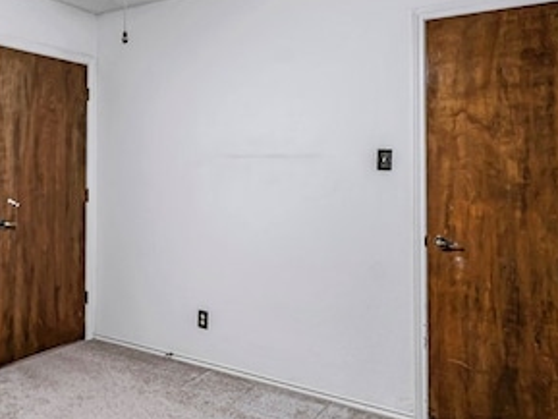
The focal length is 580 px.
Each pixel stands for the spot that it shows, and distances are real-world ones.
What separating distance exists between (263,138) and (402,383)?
5.04 feet

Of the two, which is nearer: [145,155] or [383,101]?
[383,101]

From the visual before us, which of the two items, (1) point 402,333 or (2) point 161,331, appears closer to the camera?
(1) point 402,333

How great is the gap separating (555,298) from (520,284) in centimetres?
14

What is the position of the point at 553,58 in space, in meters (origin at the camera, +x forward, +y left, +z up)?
(2.86, -1.21, 0.70)

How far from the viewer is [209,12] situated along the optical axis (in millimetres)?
3682

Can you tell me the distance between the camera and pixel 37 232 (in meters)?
3.71

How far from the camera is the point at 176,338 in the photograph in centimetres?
395

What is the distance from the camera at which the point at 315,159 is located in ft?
11.2

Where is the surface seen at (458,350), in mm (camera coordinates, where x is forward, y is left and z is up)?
(3177, -848, -681)

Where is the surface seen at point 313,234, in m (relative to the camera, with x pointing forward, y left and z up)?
(3.46, -0.17, -0.14)

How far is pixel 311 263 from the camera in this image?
3.48 m

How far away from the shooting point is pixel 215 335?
3.81 meters

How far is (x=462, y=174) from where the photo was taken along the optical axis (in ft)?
10.1

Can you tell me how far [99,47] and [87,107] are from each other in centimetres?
47

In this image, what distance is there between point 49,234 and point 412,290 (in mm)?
2319

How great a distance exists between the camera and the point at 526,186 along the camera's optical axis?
2.96 m

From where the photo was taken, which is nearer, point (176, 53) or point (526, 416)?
point (526, 416)

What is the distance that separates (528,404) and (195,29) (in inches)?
108

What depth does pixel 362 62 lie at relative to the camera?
3.25 meters

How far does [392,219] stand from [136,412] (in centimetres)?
169
